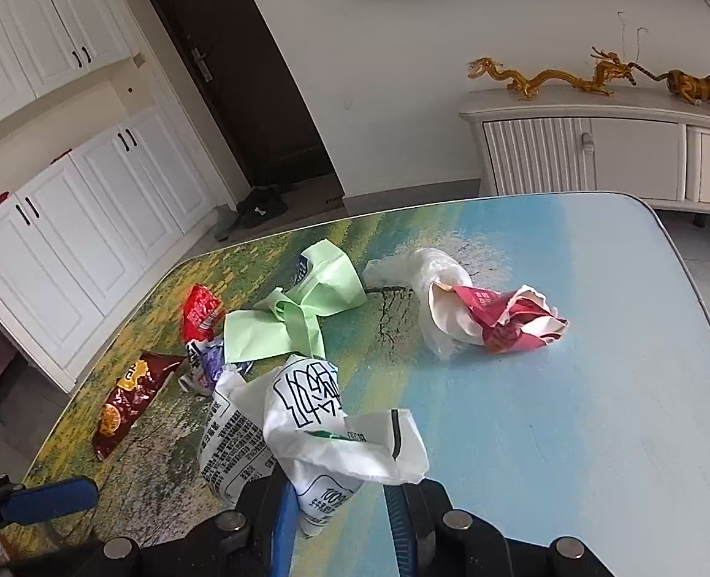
i need the depth for the crumpled white bag @ (x=312, y=430)
In mm, please. Just the number.
112
Need depth of the point at (x=580, y=114) from the camera. In mm, please. Just the number.
753
Compute the depth of the point at (x=208, y=187) in camera coordinates. In mm, please. Just the number.
2289
is the camera less than 800 millimeters away from the point at (x=37, y=307)
Return a boolean.
False
Distance from camera to the point at (x=292, y=197): does it exceed 1000 millimeters? Return a boolean.
True
